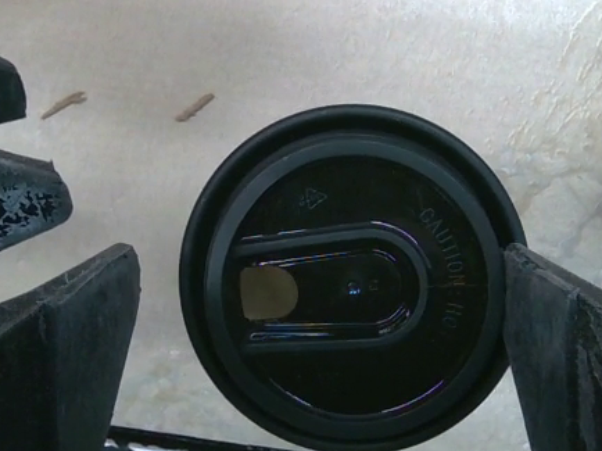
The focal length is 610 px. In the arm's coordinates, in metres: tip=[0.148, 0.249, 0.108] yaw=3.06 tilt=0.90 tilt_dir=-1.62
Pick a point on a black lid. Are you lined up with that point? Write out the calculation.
Black lid: at (354, 221)
Spot straight below the gripper: (316, 257)
Gap right in the picture ≈ 0.009 m
Gap up in the picture ≈ 0.010 m
Picture right, in the arm's axes = (cos(yaw), sin(yaw)) = (cos(3.06), sin(3.06)) = (-0.997, 0.082)
Picture up, in the arm's axes = (-sin(yaw), cos(yaw)) = (-0.082, -0.997)
Move = gap right × picture right + gap up × picture up = 0.009 × (-0.997, 0.082) + 0.010 × (-0.082, -0.997) = (-0.010, -0.009) m
Goal = tip + move = (0.148, 0.249) + (-0.010, -0.009) = (0.138, 0.240) m
Length of the move = √((-0.010)² + (-0.009)²) = 0.013 m
Lined up (within 0.02 m)? 0.013 < 0.02, so yes
